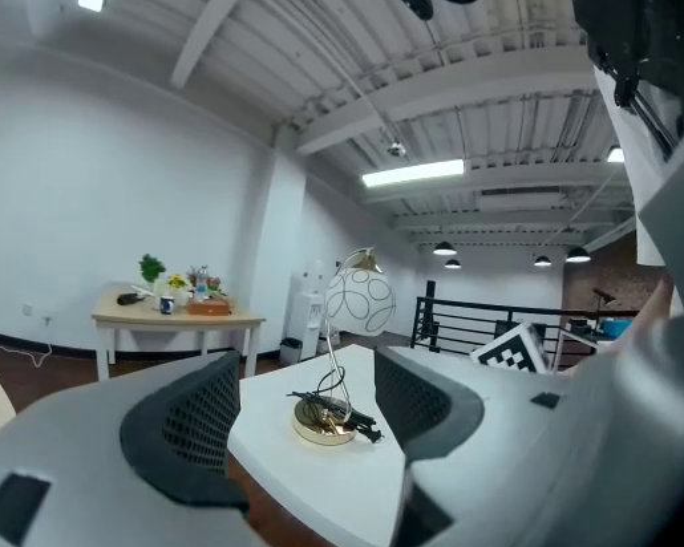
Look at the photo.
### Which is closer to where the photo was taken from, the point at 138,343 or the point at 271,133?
The point at 138,343.

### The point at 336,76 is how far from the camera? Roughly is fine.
Roughly 1.5 meters.

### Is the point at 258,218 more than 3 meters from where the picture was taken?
No.

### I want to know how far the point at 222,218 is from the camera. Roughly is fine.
Roughly 1.9 meters.

